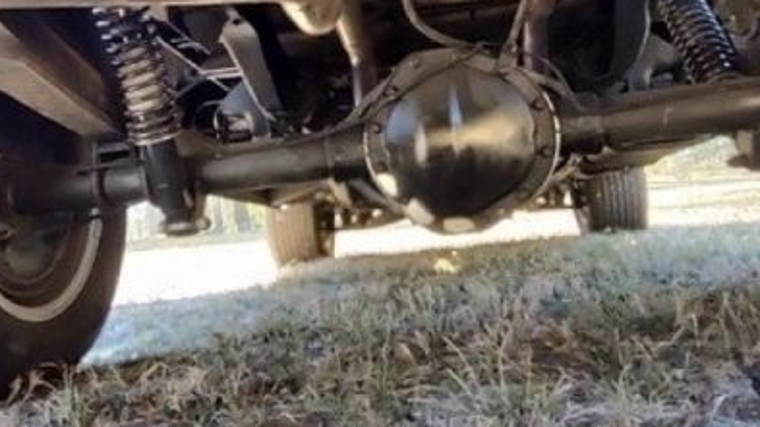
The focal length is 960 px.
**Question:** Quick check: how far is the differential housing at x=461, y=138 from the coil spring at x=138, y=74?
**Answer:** Around 0.45 metres, point to point.

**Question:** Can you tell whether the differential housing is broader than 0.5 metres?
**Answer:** no

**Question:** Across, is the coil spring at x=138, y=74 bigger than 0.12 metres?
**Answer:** no

